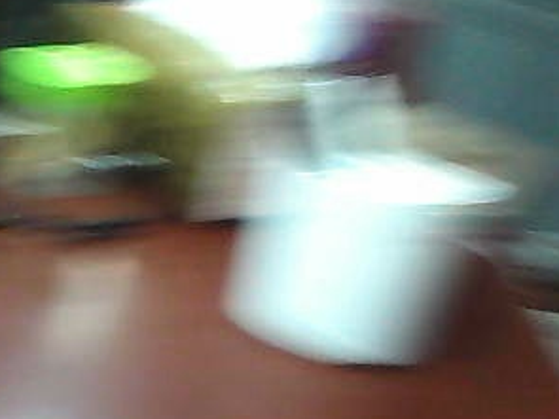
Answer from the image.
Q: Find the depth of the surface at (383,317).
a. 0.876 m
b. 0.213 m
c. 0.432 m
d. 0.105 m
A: c
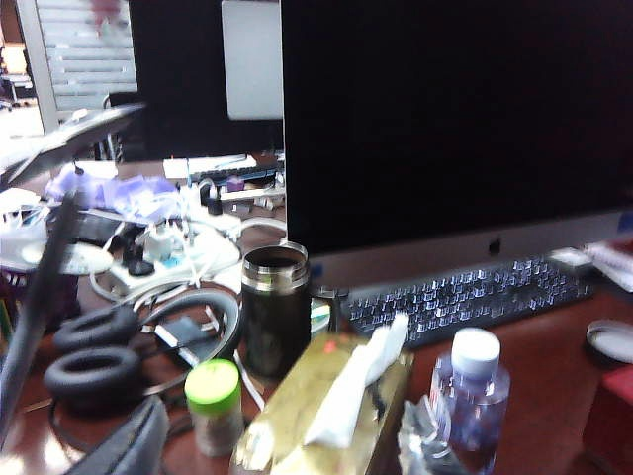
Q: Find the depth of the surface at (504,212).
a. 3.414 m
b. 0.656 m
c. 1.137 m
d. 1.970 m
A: b
